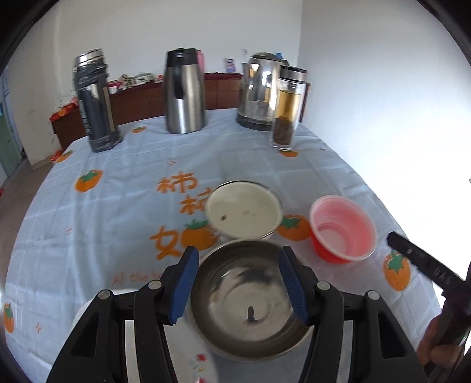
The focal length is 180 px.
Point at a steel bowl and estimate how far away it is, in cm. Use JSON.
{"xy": [250, 306], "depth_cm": 16.6}
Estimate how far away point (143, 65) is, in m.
1.61
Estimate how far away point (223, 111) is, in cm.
64.2
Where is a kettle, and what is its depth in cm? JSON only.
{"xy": [259, 91], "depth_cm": 46.5}
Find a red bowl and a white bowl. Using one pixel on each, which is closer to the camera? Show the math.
Red bowl: pixel (343, 233), depth ≈ 26.7 cm
White bowl: pixel (243, 209), depth ≈ 29.9 cm
Comparison: 26.7 < 29.9
Closer: red bowl
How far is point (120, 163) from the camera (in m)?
0.39
